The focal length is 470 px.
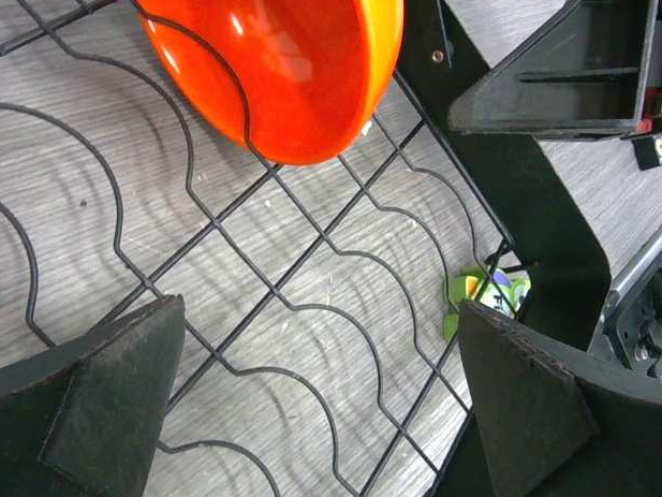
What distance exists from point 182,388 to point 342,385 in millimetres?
80

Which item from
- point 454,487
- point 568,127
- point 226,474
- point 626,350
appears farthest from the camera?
point 626,350

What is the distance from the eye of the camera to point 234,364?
0.201m

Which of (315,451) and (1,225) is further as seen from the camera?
(315,451)

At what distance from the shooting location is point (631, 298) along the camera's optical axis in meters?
0.392

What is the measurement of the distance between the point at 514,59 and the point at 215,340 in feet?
0.610

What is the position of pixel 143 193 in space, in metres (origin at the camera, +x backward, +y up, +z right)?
(-0.193, 0.023, -0.079)

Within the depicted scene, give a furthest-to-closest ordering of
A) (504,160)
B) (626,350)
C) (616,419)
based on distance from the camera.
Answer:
(626,350)
(504,160)
(616,419)

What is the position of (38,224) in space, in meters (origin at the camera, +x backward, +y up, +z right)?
(-0.170, 0.009, -0.109)

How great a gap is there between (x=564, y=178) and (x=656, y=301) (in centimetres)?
14.0

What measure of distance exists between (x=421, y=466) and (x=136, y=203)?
194mm

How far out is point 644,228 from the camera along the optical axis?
44.5 cm

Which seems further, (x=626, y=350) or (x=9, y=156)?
(x=626, y=350)

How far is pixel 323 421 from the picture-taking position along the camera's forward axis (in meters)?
0.220

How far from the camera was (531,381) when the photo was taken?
96 millimetres

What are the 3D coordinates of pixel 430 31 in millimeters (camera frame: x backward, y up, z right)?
(-229, 107, 49)

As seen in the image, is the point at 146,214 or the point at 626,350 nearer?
the point at 146,214

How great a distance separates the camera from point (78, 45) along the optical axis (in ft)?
0.621

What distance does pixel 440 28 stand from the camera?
8.86 inches

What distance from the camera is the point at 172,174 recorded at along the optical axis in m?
0.201

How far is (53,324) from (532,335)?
0.524 feet

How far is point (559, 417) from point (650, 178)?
19.52 inches

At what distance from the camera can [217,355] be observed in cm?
19.6
